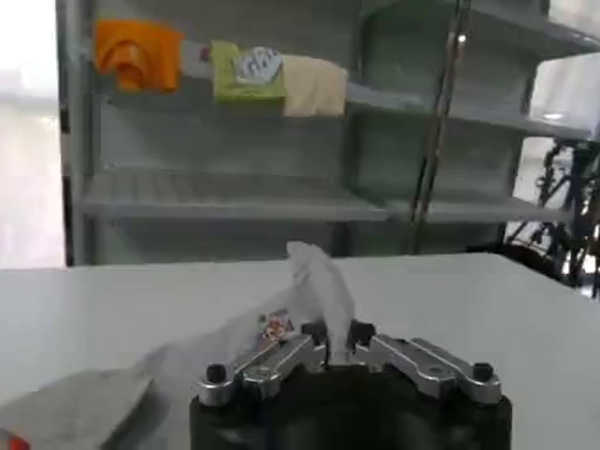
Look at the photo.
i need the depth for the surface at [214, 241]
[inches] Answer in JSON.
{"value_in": 59.6}

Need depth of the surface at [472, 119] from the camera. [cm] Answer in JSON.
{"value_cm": 138.0}

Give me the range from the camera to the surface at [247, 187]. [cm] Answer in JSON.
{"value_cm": 135.9}

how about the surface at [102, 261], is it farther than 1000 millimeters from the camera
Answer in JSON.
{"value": true}

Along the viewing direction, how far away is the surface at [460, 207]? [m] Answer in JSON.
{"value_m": 1.577}

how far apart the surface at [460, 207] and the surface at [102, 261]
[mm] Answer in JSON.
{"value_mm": 1335}

